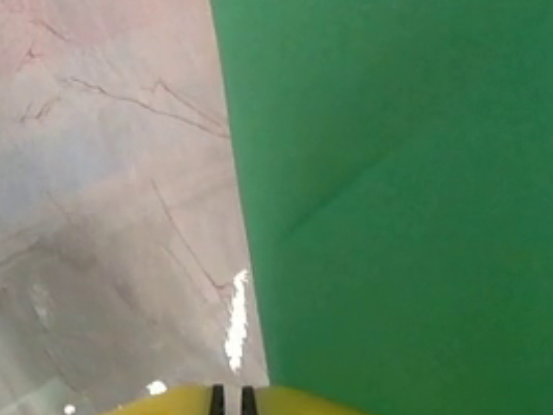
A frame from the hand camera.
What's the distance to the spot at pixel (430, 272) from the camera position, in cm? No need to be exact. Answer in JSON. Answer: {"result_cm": 7}
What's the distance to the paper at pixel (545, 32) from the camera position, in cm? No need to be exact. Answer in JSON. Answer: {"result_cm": 5}
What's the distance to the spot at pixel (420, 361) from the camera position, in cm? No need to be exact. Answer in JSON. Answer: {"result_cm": 7}
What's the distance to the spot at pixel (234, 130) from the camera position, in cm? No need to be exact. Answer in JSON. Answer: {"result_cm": 9}
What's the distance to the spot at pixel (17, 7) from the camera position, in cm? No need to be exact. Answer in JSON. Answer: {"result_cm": 12}
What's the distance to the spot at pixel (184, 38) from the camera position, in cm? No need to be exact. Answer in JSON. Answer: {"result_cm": 9}
